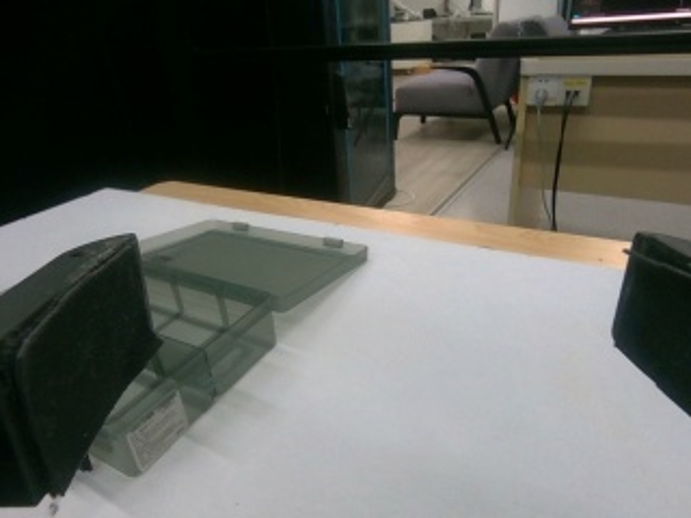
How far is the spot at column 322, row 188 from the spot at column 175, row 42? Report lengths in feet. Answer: 2.5 ft
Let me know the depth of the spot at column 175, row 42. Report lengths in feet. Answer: 3.5 ft
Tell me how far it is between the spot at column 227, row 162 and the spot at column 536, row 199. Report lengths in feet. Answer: 3.3 ft
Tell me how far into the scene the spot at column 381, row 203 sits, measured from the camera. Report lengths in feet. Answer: 7.2 ft
